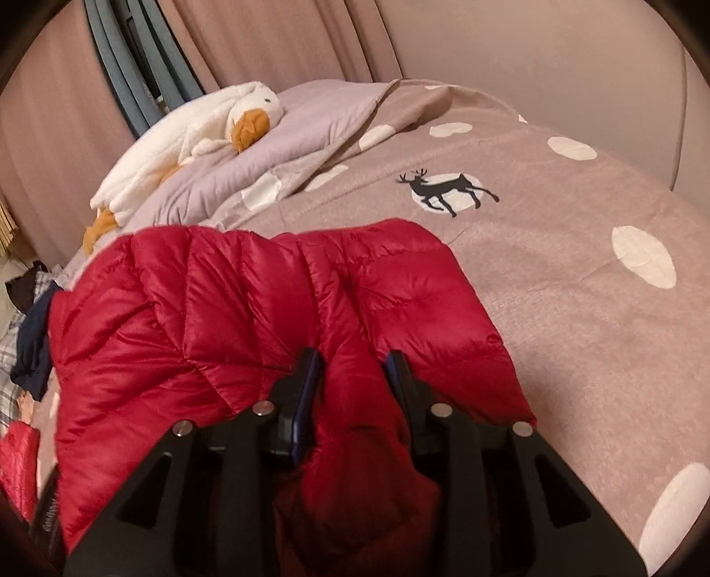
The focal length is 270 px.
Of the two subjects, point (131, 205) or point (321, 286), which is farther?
point (131, 205)

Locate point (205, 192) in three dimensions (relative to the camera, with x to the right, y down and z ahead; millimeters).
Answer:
(-244, -158, 376)

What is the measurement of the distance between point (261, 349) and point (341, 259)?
64 mm

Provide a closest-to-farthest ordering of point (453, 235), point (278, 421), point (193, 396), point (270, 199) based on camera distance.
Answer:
1. point (278, 421)
2. point (193, 396)
3. point (453, 235)
4. point (270, 199)

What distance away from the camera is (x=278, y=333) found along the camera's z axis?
0.122m

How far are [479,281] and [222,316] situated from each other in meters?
0.146

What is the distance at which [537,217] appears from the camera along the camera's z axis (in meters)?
0.174

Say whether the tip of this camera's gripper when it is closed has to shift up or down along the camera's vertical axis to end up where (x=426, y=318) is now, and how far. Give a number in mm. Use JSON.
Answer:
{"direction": "up", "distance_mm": 23}

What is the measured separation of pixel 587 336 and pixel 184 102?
1388 millimetres

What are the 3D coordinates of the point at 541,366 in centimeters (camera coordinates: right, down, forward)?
(9.4, 3.9, 11.0)

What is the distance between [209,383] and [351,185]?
10.16 inches

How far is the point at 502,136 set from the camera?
27.8cm

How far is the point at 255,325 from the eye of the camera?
0.402ft

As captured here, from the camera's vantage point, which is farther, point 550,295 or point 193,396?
point 550,295

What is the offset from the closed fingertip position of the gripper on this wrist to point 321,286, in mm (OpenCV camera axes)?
(-18, -38, 4)

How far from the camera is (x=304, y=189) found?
338mm

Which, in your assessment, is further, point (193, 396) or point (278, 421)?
point (193, 396)

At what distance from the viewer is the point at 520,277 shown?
5.80 inches

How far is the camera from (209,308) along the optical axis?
0.116 m

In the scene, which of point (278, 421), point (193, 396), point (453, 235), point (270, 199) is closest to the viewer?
point (278, 421)

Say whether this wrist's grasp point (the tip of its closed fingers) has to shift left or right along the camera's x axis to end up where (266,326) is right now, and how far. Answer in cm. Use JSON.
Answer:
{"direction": "left", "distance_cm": 4.3}

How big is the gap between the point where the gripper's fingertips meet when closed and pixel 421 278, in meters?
0.052

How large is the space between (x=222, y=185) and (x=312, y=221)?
0.225 metres

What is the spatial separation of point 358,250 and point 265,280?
0.177 feet

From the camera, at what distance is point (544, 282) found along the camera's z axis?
13.8 cm

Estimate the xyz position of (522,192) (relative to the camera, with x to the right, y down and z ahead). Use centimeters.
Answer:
(14.8, -8.5, 19.7)

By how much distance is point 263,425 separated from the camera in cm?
6.8
